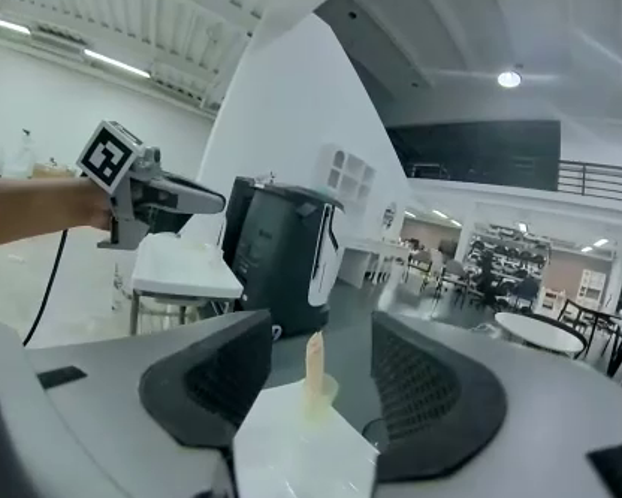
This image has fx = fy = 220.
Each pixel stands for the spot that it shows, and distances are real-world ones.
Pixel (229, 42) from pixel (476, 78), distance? 274.6in.
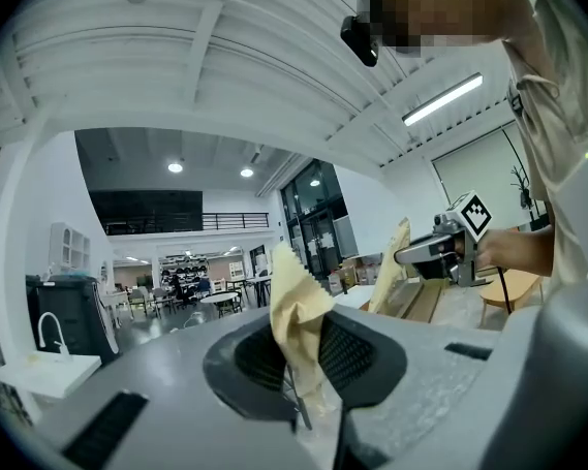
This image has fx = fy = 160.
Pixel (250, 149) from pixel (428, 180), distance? 225.4in.
